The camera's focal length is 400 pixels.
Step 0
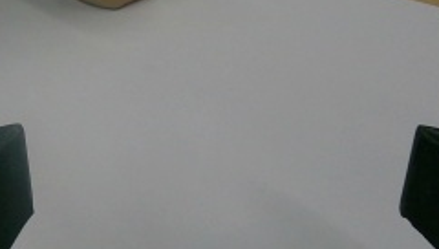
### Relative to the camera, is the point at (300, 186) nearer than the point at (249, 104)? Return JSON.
{"answer": true}

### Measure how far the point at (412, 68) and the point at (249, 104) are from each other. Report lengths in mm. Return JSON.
{"answer_mm": 124}

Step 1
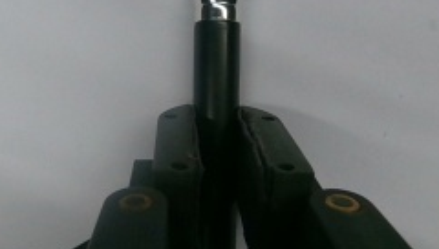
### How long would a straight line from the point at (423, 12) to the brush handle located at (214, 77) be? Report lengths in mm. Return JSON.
{"answer_mm": 66}

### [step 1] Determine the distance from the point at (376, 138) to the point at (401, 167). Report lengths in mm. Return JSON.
{"answer_mm": 11}

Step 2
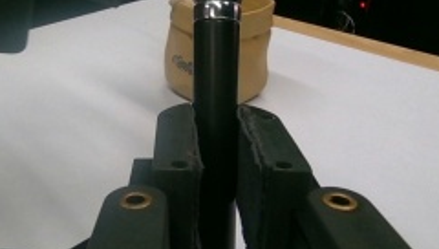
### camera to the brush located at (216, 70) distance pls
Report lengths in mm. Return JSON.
{"answer_mm": 86}

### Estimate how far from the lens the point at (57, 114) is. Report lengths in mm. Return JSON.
{"answer_mm": 295}

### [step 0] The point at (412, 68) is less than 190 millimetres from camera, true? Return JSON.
{"answer": false}

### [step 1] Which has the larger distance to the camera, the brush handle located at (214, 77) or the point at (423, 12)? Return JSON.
{"answer": "point at (423, 12)"}

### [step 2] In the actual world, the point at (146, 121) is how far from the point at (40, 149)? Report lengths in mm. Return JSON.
{"answer_mm": 77}

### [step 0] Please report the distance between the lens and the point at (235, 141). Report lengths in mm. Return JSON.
{"answer_mm": 212}

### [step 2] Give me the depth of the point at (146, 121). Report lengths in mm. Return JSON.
{"answer_mm": 291}

